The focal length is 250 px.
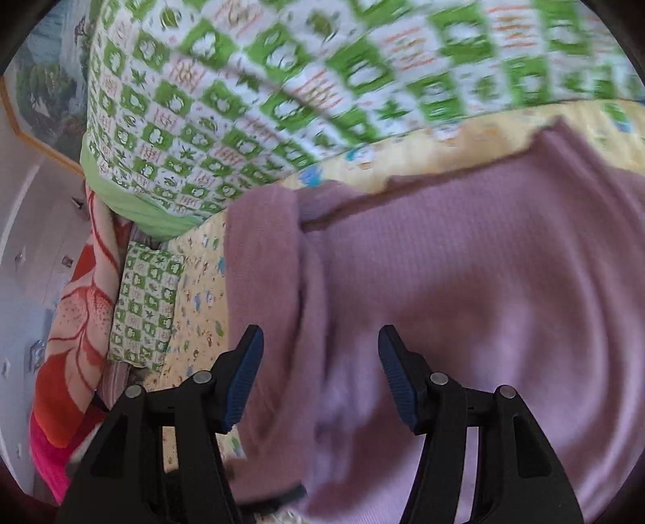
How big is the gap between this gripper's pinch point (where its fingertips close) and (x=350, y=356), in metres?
0.029

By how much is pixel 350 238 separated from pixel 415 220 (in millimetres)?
46

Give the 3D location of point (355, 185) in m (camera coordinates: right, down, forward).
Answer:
(0.029, -0.069, 0.203)

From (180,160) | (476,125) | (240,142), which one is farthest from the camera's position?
(180,160)

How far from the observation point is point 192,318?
0.429 m

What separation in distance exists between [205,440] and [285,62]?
214 mm

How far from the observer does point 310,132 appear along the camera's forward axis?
209mm

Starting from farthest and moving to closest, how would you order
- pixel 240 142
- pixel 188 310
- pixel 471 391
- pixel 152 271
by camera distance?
pixel 152 271
pixel 188 310
pixel 240 142
pixel 471 391

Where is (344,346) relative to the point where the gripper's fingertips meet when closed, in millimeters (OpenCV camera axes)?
(13, 13, 19)

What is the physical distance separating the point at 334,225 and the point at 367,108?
0.338 ft

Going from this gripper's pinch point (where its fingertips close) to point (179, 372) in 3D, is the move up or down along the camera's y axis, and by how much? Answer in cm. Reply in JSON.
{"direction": "down", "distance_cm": 19.7}

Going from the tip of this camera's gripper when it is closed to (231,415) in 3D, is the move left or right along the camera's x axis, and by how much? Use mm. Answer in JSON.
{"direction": "left", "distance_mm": 31}

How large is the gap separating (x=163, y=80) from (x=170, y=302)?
51.9 cm

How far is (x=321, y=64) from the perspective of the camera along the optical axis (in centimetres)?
13.6

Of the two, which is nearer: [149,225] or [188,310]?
[188,310]

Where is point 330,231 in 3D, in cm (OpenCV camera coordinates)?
(0.7, -2.5, 17.7)

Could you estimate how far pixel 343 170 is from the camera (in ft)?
0.699

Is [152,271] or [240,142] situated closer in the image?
[240,142]

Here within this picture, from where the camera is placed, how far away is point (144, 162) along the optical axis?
268 millimetres

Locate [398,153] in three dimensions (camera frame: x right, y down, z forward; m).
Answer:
(0.063, -0.091, 0.180)

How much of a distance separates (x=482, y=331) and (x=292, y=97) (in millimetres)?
209

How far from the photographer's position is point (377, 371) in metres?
0.132

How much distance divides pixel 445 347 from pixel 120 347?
0.736 meters

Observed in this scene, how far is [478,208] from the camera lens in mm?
112

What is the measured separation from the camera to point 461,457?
0.041m

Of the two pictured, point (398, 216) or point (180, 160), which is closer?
point (398, 216)

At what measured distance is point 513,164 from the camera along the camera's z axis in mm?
101
